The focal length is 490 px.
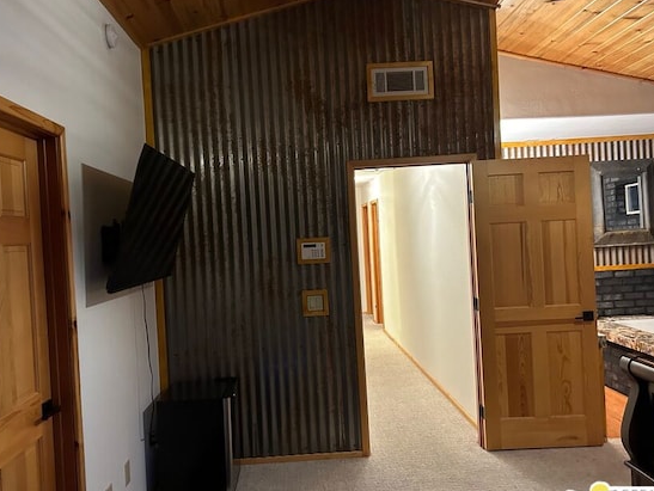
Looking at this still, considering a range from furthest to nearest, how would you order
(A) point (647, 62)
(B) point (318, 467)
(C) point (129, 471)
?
(A) point (647, 62) > (B) point (318, 467) > (C) point (129, 471)

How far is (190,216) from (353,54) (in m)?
1.59

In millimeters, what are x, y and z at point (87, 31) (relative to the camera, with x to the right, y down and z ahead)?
(-1160, -1038, 2301)

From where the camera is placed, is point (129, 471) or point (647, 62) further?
point (647, 62)

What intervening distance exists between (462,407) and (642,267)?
2.73 metres

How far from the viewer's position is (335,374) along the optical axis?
3.41 metres

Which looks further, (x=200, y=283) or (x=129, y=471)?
(x=200, y=283)

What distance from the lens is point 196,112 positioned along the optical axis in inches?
130

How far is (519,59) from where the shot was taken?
13.6 ft

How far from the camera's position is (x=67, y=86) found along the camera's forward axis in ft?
6.73

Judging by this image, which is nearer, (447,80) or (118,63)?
(118,63)

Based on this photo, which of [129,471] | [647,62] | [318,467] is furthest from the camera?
[647,62]

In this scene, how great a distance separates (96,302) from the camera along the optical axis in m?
2.25

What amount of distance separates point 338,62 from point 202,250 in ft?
5.26

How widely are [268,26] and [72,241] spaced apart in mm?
2090

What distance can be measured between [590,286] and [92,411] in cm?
316

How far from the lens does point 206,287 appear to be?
3326 mm

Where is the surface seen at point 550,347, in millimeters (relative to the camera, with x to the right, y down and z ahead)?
(1538, 700, 3419)

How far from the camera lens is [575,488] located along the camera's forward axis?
115 inches

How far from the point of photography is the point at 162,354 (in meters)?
3.28

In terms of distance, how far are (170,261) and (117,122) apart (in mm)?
847

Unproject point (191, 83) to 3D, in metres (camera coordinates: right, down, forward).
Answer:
(-0.93, -1.11, 3.28)

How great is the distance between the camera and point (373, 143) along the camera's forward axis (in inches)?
133
